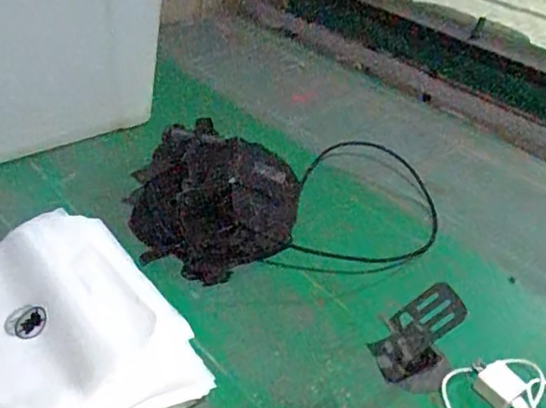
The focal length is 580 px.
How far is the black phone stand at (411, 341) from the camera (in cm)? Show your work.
Edge pixels: (378, 368), (462, 300)
Actual span: about 12.0 cm
Span in pixels = sqrt((462 - 378)^2 + (368 - 300)^2) = 108 px
Depth = focal length * actual span / span in pixels = 580 * 12.0 / 108 = 64.4 cm
